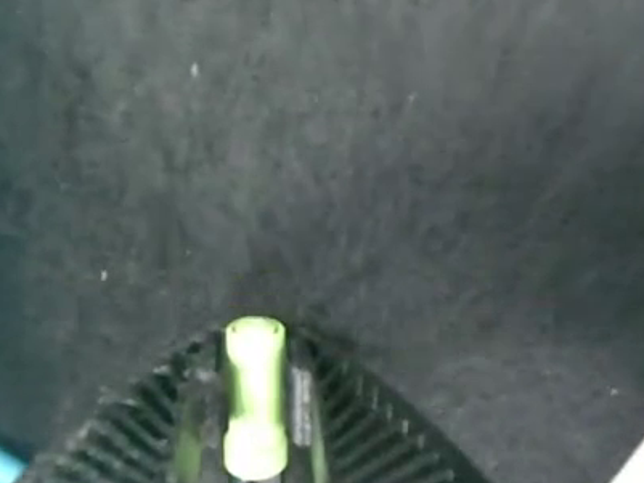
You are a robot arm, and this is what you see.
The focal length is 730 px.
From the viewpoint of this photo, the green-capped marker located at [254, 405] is 12 cm away.
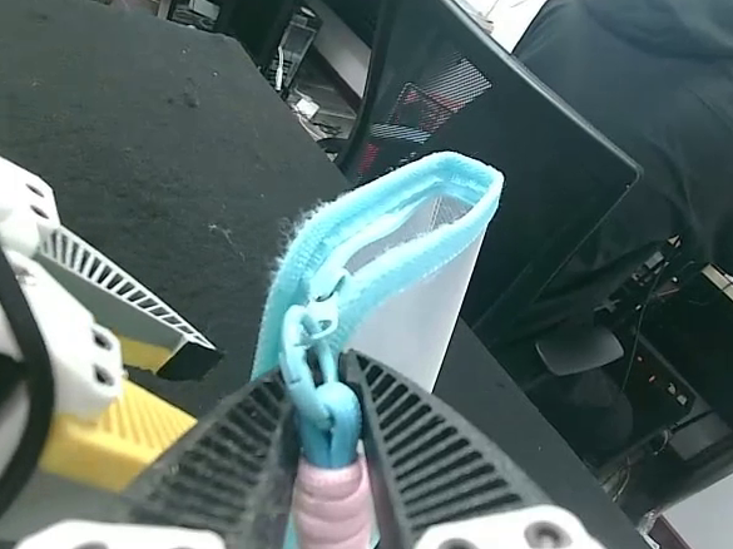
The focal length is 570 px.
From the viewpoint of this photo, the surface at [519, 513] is 8 cm away.
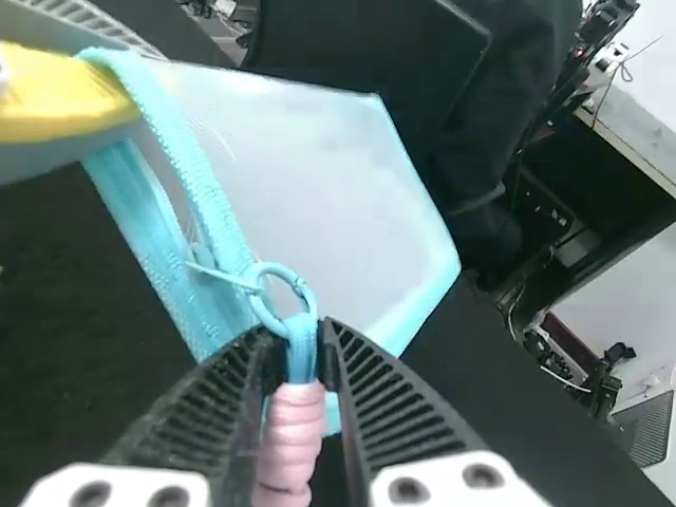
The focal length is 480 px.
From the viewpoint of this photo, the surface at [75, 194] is 36 cm away.
